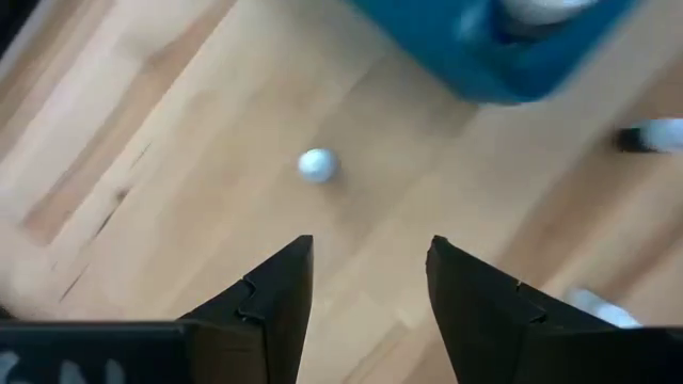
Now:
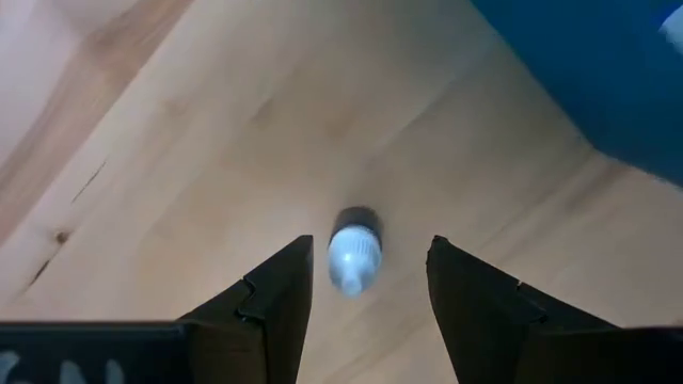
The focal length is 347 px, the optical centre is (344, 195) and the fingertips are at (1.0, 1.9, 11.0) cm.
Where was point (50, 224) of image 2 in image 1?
[114, 186]
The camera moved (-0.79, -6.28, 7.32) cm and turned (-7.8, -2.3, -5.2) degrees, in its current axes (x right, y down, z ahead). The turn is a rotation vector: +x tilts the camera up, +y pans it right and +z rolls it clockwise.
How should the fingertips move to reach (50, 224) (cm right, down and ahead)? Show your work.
In image 1: (114, 186)
Lens distortion: small
Corrected for the turn = (114, 186) rotated by (7.8, 2.3, 5.2) degrees = (134, 119)
Shift in y = 119 - 224 = -105 px
Pixels from centre = 119 - 195 = -76 px
Depth = (focal length * move down - pixels from centre * move ahead) / shift = (347 * (-6.28) - (-76) * 7.32) / (-105) = (-2179.16 - (-556.32)) / (-105) = -1622.84 / (-105) = 15.5 cm
Right of the camera ~ -13.3 cm
Down from the camera ~ 1.3 cm
From the fingertips = (right, down, depth) - fingertips = (-13.3, 1.3, 15.5) - (1.0, 1.9, 11.0) = (-14.3, -0.6, 4.5) cm
Would the fingertips close on that exact spot? no
